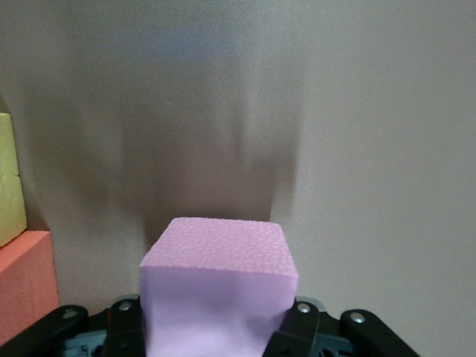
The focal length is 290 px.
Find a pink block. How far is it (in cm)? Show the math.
Location: (219, 278)
Opposite edges: (140, 287), (296, 287)
Apparent span = 296 - 140 = 156 px
Real span: about 5.9 cm
Depth = focal length * real span / apparent span = 290 * 5.9 / 156 = 11.0 cm
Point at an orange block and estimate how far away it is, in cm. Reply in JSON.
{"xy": [28, 288], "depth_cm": 14.5}
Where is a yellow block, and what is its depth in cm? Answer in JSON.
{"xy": [12, 204], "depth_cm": 14.4}
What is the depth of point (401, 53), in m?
0.159
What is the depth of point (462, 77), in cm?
16.7
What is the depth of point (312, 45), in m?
0.151
